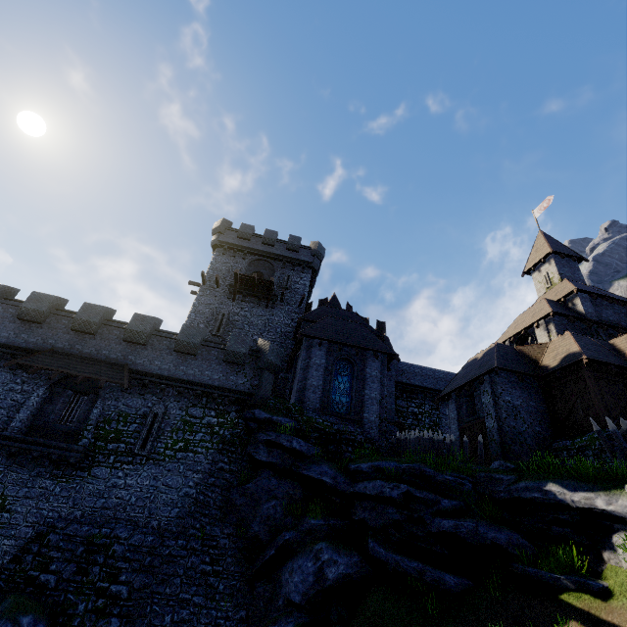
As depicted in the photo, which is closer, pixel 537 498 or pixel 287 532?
pixel 537 498

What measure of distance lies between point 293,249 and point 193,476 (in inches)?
879

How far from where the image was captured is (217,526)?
15258 millimetres

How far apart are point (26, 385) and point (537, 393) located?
2955cm

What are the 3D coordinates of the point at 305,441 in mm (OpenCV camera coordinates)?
(-448, 6875, 16859)

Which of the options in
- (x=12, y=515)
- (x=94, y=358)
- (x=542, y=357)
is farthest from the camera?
(x=542, y=357)

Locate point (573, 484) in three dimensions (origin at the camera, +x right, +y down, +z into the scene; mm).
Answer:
(8828, 5802, 10641)

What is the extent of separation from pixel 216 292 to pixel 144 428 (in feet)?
47.1

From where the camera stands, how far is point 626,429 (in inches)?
455

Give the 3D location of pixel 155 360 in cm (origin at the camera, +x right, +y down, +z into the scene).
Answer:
(-943, 277, 1869)

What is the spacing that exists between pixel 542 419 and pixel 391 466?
10675 mm

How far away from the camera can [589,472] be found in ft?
35.3

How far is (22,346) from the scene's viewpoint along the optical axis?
17625 millimetres

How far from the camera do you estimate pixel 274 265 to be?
31.5 meters

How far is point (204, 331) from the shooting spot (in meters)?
19.9

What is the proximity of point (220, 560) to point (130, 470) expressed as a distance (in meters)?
6.28

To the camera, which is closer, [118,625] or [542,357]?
[118,625]

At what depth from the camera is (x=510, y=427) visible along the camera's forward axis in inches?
703

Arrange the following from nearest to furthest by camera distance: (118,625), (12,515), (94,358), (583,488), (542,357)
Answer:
(583,488) < (118,625) < (12,515) < (94,358) < (542,357)

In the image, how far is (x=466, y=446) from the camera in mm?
16891

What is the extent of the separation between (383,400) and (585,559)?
11429 millimetres

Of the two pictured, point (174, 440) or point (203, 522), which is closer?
point (203, 522)

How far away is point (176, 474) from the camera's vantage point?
16281 millimetres
